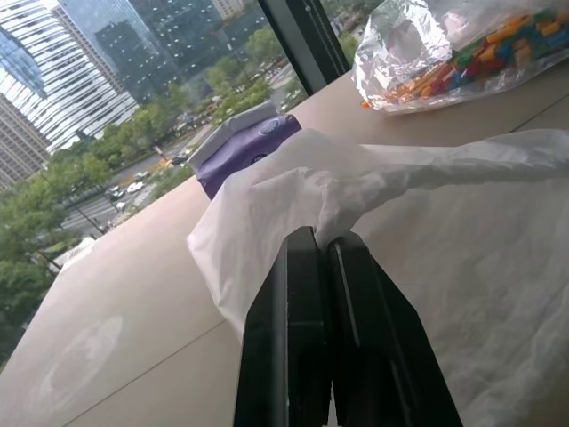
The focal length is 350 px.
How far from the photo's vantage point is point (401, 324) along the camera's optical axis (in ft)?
0.206

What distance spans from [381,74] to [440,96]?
0.289ft

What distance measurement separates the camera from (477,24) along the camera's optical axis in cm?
28.4

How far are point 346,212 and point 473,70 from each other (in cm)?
28.4

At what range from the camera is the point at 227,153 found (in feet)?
1.117

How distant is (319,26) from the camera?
80.0cm

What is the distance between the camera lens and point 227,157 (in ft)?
1.091

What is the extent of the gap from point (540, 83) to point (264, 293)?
1.042 ft

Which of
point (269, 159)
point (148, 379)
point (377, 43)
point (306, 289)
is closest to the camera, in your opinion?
point (306, 289)

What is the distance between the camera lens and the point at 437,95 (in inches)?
12.69

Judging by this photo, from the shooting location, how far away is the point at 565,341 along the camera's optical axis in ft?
0.348

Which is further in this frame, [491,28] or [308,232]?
[491,28]

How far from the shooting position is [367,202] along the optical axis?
0.293 feet

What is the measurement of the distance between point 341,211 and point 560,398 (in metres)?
0.086

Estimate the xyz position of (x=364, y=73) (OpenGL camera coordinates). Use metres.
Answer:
(0.097, 0.171, -0.421)

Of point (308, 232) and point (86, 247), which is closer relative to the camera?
point (308, 232)

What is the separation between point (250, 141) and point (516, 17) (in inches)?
9.39

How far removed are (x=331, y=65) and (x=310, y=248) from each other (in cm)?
85.1

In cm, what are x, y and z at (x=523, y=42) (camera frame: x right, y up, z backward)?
(19.1, 13.8, -27.6)

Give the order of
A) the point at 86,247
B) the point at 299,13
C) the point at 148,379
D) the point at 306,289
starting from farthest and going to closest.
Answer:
1. the point at 299,13
2. the point at 86,247
3. the point at 148,379
4. the point at 306,289

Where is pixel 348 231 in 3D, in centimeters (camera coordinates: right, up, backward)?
(1.5, -0.4, -8.4)

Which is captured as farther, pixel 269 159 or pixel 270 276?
pixel 269 159

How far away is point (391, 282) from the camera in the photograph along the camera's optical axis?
0.070m
